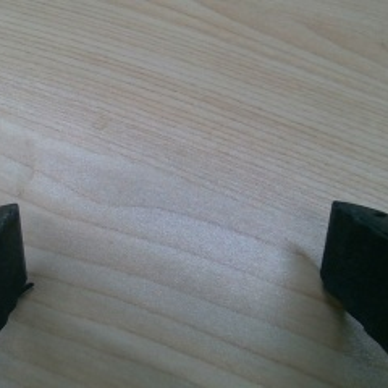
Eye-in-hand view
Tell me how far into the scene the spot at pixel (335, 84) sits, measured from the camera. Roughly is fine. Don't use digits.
fifteen centimetres
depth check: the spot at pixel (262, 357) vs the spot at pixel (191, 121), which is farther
the spot at pixel (191, 121)
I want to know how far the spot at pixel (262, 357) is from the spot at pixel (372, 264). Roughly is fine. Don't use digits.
four centimetres
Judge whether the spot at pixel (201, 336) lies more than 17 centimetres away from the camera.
no
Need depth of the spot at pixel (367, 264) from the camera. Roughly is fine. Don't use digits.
eight centimetres
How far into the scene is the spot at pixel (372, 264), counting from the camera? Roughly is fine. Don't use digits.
eight centimetres
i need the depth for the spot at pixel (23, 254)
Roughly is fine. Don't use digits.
eight centimetres
